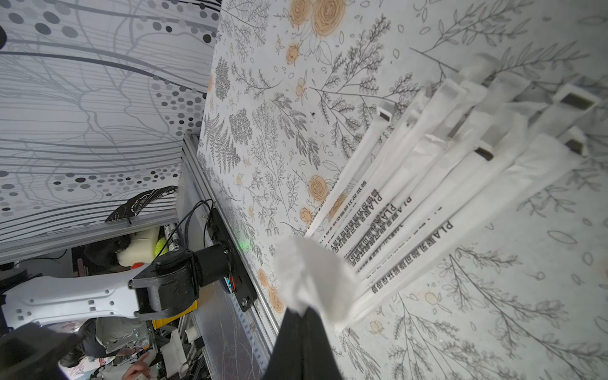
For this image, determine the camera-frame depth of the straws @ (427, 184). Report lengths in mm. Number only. 147
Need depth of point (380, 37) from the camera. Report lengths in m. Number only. 0.17
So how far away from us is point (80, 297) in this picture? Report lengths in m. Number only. 0.32
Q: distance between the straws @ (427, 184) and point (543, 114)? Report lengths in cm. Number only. 6
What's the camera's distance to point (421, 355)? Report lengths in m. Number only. 0.18
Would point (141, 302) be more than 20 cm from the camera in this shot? Yes
